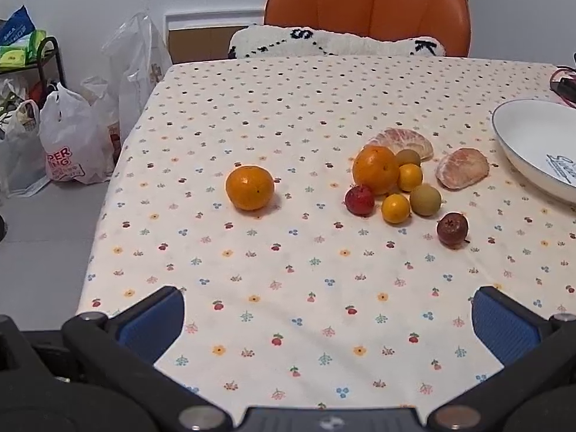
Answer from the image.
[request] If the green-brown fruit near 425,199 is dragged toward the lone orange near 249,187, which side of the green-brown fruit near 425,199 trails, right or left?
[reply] Right.
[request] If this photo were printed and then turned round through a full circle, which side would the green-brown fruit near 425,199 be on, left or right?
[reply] Right.
